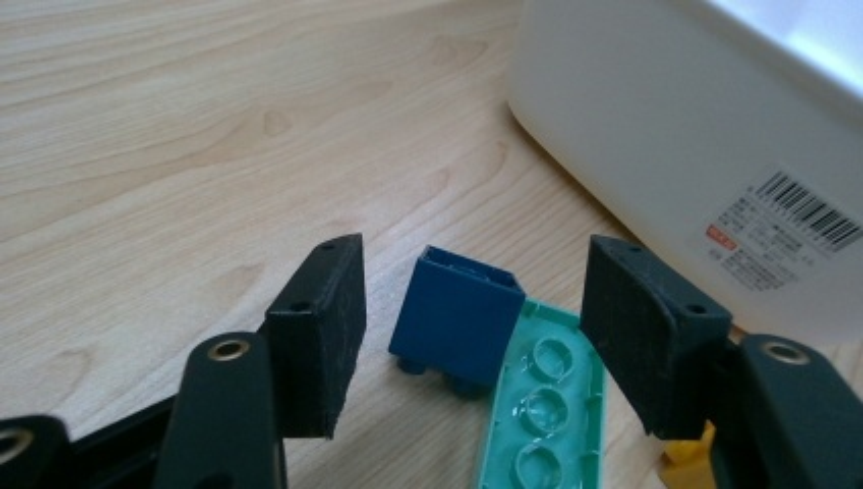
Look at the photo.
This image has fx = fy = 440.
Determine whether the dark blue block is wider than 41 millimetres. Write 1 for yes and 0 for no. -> 0
